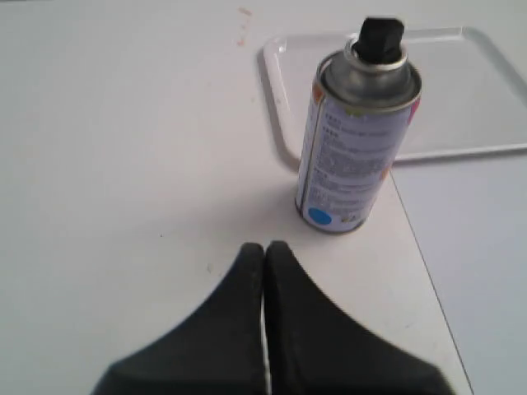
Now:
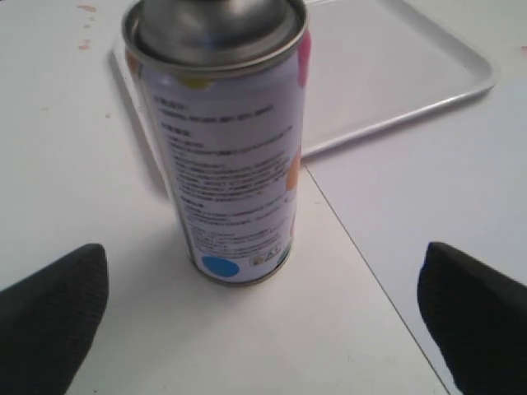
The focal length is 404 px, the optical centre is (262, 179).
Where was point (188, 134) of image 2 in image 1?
[336, 136]
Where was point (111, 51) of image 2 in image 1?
[261, 51]
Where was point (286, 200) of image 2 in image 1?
[375, 186]
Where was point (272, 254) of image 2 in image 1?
[355, 218]
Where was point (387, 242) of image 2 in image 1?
[434, 233]
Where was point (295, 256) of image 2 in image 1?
[367, 226]
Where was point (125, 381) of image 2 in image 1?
hidden
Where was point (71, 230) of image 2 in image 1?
[224, 172]
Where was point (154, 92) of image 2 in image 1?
[326, 111]
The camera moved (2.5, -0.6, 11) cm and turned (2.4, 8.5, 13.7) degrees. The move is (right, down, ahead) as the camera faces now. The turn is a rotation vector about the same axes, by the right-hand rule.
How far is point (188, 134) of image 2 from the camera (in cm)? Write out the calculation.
In image 1: (336, 136)
Lens distortion: small
Without the rotation = (336, 136) rotated by (-2.4, -8.5, -13.7) degrees = (266, 144)
Shift in x = 266 − 188 = 78 px
Pixels from centre = 266 − 262 = 4 px
Depth = (focal length × move right − pixels from centre × move ahead) ÷ shift = (404 × 2.5 − 4 × 11) ÷ 78 = (1010 − 44) ÷ 78 = 966 ÷ 78 = 12.4 cm
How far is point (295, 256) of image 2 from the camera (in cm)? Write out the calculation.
In image 1: (367, 226)
Lens distortion: small
Without the rotation = (367, 226) rotated by (-2.4, -8.5, -13.7) degrees = (316, 223)
Shift in y = 223 − 256 = -33 px
Pixels from centre = 223 − 179 = 44 px
Depth = (focal length × move down − pixels from centre × move ahead) ÷ shift = (404 × (-0.6) − 44 × 11) ÷ (-33) = (-242.4 − 484) ÷ (-33) = -726.4 ÷ (-33) = 22.0 cm
